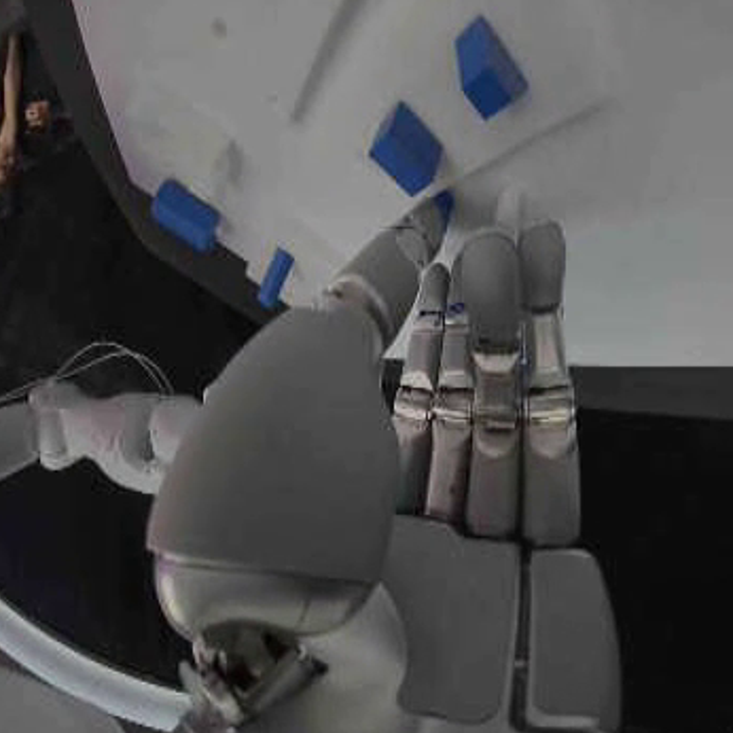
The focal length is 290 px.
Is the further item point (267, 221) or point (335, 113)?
point (267, 221)

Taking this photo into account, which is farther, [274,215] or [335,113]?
[274,215]

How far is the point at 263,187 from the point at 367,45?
0.11 m

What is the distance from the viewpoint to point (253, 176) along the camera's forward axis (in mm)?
148

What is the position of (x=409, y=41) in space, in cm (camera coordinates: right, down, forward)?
(1.2, -7.0, 5.8)

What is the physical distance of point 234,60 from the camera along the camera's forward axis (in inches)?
3.11

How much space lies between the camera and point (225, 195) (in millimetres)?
180

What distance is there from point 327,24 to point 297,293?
0.779ft

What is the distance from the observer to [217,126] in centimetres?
11.7

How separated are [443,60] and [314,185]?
91 mm

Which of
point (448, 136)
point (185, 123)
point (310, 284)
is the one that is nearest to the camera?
point (448, 136)

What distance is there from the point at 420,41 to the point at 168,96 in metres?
0.14

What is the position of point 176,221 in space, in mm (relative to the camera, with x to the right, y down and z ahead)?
(-157, -94, 196)

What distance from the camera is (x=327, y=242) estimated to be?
18.3 cm

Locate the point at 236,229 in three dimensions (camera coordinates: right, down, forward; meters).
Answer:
(-0.113, -0.094, 0.224)

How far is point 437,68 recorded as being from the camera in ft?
0.20

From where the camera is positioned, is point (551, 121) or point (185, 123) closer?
point (551, 121)

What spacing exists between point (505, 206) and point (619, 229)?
4.8cm

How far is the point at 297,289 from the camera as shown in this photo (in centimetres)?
27.9

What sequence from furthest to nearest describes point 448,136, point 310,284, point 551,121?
1. point 310,284
2. point 448,136
3. point 551,121

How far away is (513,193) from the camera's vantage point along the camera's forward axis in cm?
9.0

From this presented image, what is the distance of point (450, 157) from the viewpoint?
0.09 m

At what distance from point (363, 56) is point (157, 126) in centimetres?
15.0
